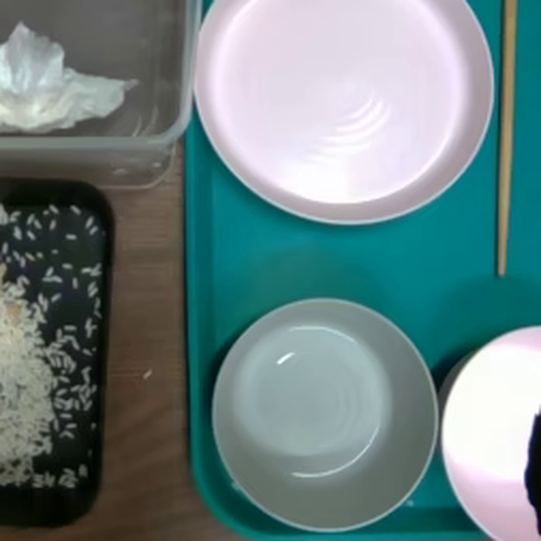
### Can I get the width of the bowl @ <323, 394>?
a. 61 mm
b. 469 mm
c. 238 mm
d. 121 mm
d.

### Compute the depth of the white tissue @ <7, 86> in camera coordinates.
a. 396 mm
b. 248 mm
c. 631 mm
a.

### what depth is the teal tray @ <409, 264> at
a. 676 mm
b. 274 mm
c. 175 mm
d. 431 mm
d.

### Distance of the bowl @ <323, 394> from the lens?
a. 414 mm
b. 620 mm
a.

### How far apart are the teal tray @ <409, 264> and the white plate @ <343, 75> in real space, point to point?
a. 35 mm
b. 19 mm
c. 67 mm
d. 126 mm
d.

